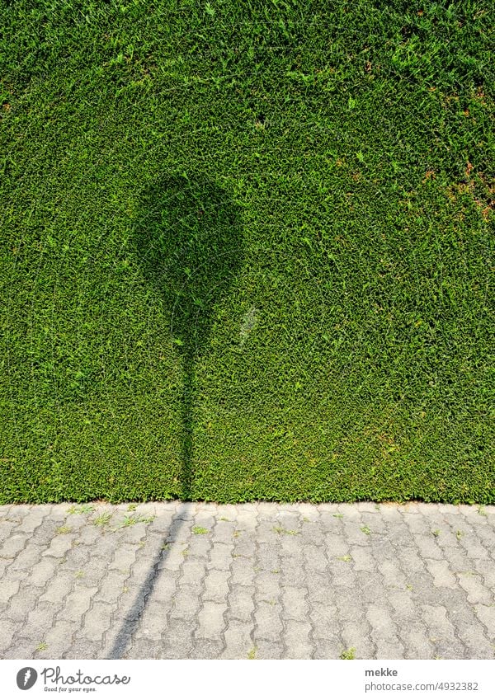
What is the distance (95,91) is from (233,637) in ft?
11.9

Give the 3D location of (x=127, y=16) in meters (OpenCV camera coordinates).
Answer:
(-0.83, -2.30, 3.28)

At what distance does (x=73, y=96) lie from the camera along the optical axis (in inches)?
133

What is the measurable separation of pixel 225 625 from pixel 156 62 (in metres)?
3.68

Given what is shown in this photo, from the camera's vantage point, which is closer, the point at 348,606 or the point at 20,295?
the point at 348,606

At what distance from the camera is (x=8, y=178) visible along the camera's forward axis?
347 cm

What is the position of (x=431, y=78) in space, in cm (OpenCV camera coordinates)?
(131, -192, 337)

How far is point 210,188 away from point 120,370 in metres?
1.54

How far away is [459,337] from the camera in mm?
3707

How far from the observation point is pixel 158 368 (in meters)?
3.70

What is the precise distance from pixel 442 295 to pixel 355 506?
1.83m

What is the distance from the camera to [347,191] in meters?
3.50

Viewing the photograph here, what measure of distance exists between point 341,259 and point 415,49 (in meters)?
1.52

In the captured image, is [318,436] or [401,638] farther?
[318,436]

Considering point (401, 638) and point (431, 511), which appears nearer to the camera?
point (401, 638)

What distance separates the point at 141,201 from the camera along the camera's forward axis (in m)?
3.49

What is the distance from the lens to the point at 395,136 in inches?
135

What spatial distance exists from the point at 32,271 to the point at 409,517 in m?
3.49

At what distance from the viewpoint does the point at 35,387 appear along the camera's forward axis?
373cm

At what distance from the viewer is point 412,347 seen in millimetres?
3715

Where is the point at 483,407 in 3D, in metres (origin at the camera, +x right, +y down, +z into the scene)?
(1.90, 0.46, 3.82)
